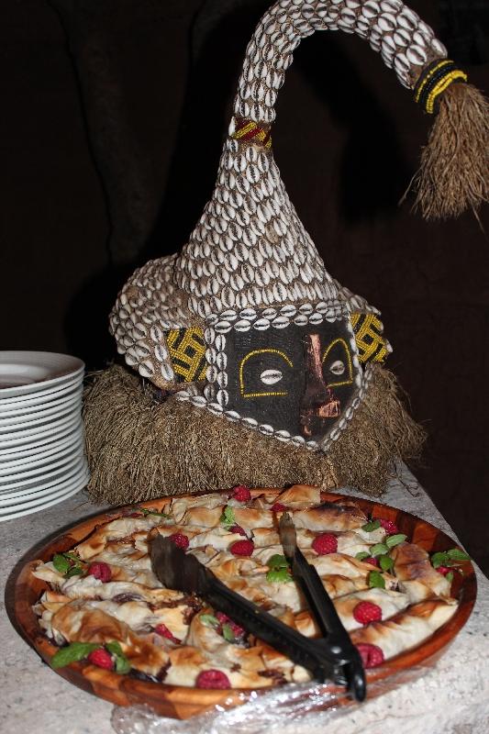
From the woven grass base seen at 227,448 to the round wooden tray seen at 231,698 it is 0.499 metres.
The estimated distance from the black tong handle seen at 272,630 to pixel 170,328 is 0.519 metres.
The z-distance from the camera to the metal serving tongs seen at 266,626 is 0.970 metres.
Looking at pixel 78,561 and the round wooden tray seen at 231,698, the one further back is pixel 78,561.
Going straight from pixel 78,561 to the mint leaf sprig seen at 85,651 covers 0.187 metres.
